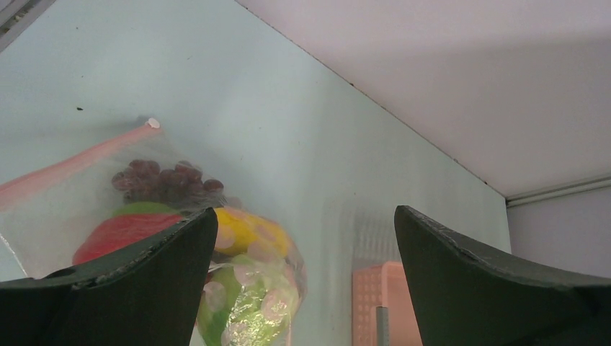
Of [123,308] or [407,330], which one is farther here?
[407,330]

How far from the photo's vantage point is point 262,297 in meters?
0.27

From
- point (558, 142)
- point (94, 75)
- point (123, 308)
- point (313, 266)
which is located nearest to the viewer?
point (123, 308)

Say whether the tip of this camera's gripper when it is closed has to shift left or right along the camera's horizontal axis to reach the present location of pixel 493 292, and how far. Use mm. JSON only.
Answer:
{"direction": "right", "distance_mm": 44}

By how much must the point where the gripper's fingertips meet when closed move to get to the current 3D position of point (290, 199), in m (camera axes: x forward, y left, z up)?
(0.351, 0.026, -0.023)

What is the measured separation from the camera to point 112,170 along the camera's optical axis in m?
0.34

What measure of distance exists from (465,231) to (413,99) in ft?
1.15

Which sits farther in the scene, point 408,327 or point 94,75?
point 408,327

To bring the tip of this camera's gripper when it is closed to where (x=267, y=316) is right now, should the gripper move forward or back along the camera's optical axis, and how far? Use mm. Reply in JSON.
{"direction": "forward", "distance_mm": 116}

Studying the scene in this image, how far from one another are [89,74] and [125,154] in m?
0.12

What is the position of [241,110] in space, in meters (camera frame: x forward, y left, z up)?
(0.500, 0.106, 0.101)

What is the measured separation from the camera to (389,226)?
610 mm

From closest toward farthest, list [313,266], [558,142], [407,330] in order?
[313,266] < [407,330] < [558,142]

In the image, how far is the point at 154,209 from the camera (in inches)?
12.35

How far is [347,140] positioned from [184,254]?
53.4 centimetres

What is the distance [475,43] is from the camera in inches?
21.95

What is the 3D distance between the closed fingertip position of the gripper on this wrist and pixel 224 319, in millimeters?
160

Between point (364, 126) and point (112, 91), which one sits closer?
point (112, 91)

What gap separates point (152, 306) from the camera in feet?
0.29

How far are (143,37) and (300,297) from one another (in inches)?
16.34

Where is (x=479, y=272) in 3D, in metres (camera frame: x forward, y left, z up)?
(0.076, -0.043, -0.024)

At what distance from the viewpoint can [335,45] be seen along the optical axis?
0.61 m

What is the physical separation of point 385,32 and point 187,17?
1.134 ft

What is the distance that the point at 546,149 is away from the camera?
757 mm

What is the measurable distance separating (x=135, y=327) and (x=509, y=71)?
71.2 centimetres

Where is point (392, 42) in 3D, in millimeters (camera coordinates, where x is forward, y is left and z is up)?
(585, -160, 249)

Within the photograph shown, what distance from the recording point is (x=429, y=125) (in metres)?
0.76
